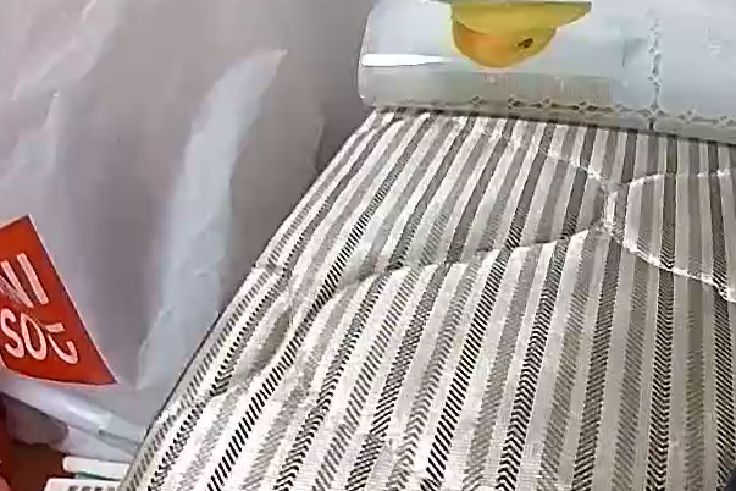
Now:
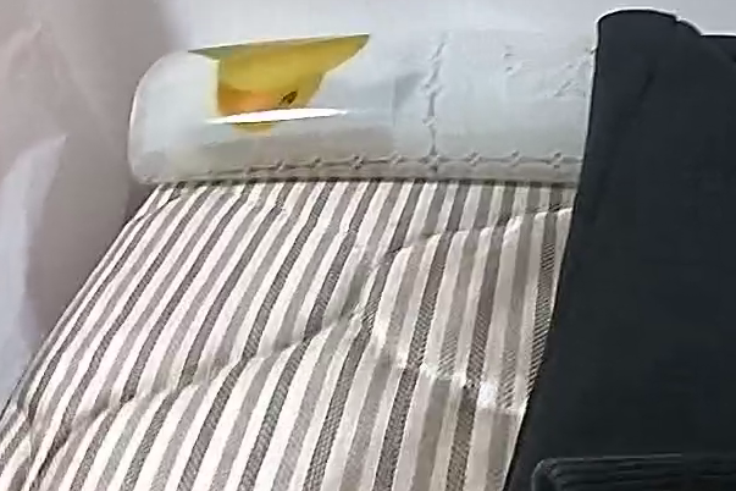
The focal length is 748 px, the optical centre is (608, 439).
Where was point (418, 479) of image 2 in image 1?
[691, 348]
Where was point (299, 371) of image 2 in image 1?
[567, 260]
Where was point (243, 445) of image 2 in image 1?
[526, 312]
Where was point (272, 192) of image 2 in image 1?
[497, 124]
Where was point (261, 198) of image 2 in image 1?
[488, 128]
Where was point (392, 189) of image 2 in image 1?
[610, 135]
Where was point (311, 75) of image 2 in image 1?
[543, 27]
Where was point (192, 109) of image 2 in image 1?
[427, 41]
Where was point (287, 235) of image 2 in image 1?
[523, 158]
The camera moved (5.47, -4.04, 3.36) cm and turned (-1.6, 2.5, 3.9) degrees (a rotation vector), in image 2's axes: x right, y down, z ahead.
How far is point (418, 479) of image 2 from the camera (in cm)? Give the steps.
Match in image 1: (691, 348)
Lens distortion: small
Corrected for the turn = (691, 348) rotated by (1.6, -2.5, -3.9) degrees = (651, 323)
Disparity in x = 651 - 418 = 233 px
Pixels from centre = 651 - 608 = 43 px
Depth = (focal length * move right - pixels from centre * move ahead) / disparity = (748 * 5.47 - 43 * 3.36) / 233 = (4091.56 - 144.48) / 233 = 3947.08 / 233 = 16.9 cm
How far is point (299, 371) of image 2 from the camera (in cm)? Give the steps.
Match in image 1: (567, 260)
Lens distortion: too large to triangulate
Depth ~ 18.2 cm
